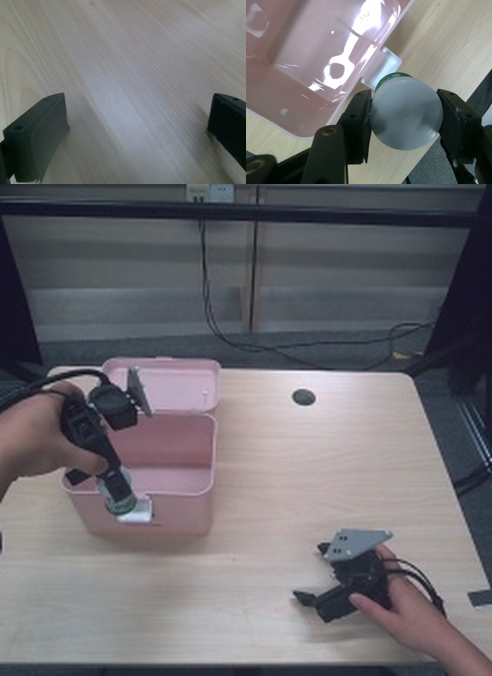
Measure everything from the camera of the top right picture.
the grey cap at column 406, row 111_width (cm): 4.0
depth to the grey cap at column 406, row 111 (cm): 9.0
